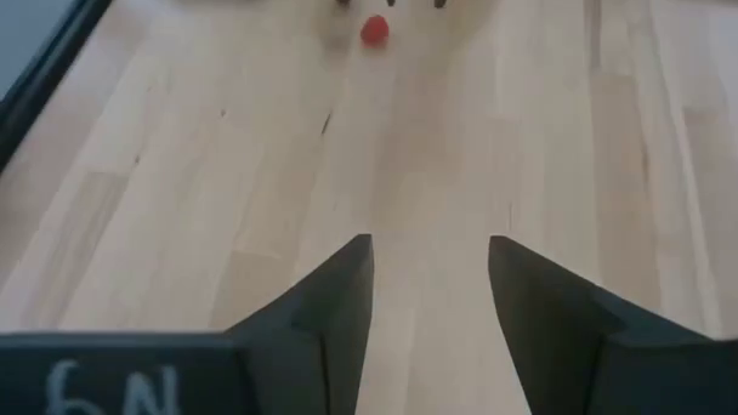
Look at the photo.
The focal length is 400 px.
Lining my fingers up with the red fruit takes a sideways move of 21 millimetres to the left.
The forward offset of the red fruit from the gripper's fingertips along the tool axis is 304 millimetres.
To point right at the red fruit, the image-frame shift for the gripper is up.
